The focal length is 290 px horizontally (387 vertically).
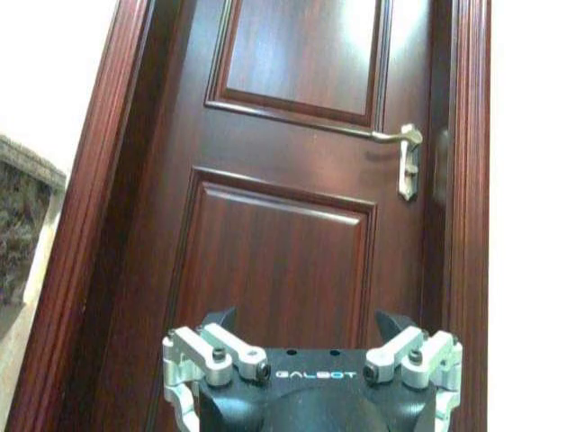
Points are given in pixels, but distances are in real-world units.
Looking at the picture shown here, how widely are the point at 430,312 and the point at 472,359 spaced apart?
0.099 m

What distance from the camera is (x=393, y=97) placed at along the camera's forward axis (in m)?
0.734

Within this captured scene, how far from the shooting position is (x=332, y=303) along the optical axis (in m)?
0.647

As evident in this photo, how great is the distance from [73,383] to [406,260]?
27.66 inches

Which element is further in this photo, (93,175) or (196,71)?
(196,71)

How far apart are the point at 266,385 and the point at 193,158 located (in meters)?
0.640

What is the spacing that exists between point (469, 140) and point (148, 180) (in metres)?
0.709

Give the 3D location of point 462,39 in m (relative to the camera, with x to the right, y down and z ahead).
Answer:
(0.369, -0.299, 0.640)

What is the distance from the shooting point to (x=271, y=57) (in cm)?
75.0

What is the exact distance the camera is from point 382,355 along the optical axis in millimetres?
130

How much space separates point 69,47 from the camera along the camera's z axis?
0.636 m

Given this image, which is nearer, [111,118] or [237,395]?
[237,395]

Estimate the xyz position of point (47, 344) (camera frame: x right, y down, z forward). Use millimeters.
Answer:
(-448, 169, 519)

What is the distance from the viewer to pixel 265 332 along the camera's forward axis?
635mm

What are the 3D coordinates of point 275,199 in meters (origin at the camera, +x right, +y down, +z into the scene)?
(-0.044, -0.036, 0.685)

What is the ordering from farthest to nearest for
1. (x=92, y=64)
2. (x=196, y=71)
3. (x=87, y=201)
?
(x=196, y=71), (x=92, y=64), (x=87, y=201)

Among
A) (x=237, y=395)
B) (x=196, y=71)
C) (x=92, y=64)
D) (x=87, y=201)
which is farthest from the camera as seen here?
(x=196, y=71)

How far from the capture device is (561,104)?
2.072 ft

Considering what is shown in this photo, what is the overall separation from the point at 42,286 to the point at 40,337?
69mm

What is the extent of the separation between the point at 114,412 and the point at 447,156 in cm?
80.6

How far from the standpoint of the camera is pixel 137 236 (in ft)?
2.159

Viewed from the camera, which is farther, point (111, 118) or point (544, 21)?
point (544, 21)

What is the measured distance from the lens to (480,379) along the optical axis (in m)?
0.506
